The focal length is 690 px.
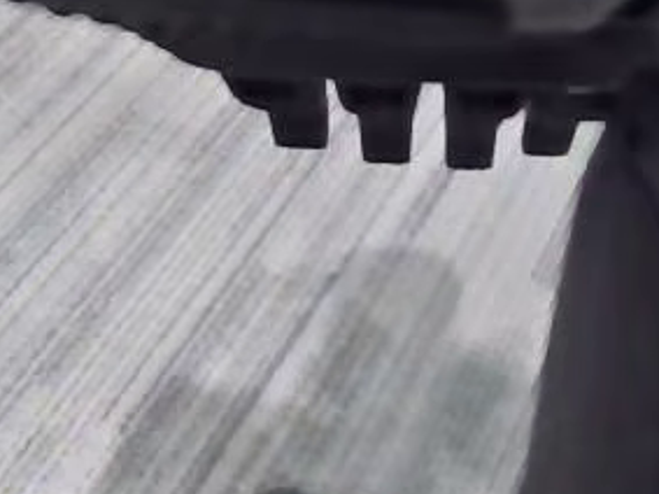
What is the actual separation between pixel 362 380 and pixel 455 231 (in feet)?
0.448

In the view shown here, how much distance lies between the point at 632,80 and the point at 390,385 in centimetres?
49.3

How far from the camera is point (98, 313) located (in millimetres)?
553

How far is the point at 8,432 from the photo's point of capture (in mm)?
538

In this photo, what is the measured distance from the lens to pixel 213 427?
1.732ft

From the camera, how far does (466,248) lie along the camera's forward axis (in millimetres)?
550

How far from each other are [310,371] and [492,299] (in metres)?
0.149

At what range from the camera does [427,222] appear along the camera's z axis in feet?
1.825

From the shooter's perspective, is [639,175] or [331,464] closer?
[639,175]

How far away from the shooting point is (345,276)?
54.9 centimetres

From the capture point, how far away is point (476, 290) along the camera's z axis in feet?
1.776

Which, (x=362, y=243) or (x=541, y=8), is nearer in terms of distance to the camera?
(x=541, y=8)

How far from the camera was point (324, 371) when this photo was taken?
532 mm

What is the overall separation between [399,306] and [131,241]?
0.690 feet

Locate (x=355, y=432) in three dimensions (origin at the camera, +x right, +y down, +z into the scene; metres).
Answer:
(0.021, 0.134, 0.521)

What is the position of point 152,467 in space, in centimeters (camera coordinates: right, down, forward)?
(-11.8, 15.1, 52.5)

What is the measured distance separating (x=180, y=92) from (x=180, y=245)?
0.131 m

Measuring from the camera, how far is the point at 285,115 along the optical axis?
118mm

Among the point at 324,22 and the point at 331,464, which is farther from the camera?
the point at 331,464

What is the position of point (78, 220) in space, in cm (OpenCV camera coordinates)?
(-18.8, -2.2, 57.0)

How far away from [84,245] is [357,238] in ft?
0.670
